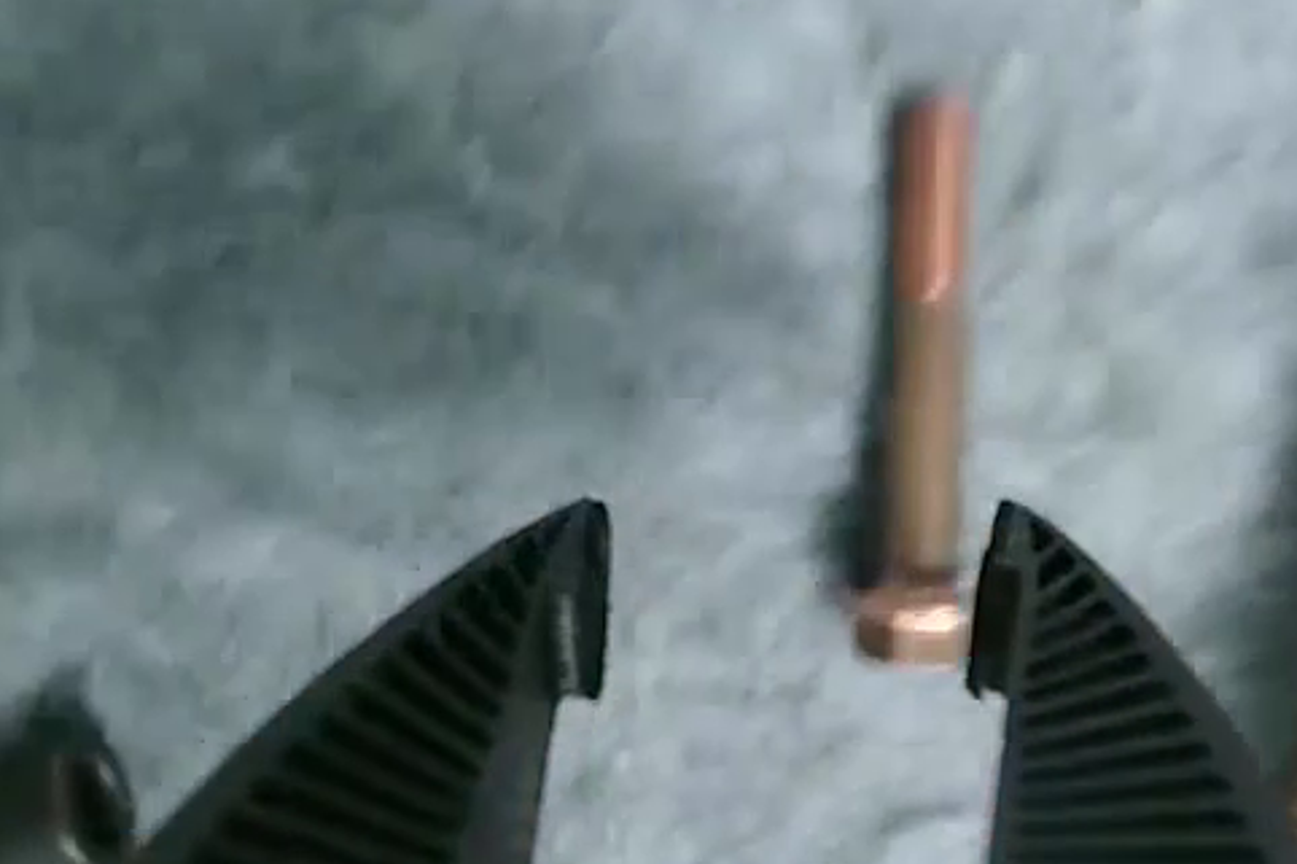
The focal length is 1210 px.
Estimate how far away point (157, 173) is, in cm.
15.4
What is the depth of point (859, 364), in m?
0.162
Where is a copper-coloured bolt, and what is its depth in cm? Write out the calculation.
Location: (927, 367)
Edges: (910, 663), (916, 103)
Size in pixels = sqrt((916 - 910)^2 + (663 - 103)^2) = 560 px
Physical size ≈ 7.2 cm
Depth = focal length * physical size / size in pixels = 1210 * 7.2 / 560 = 15.6 cm
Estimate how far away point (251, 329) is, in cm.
15.4
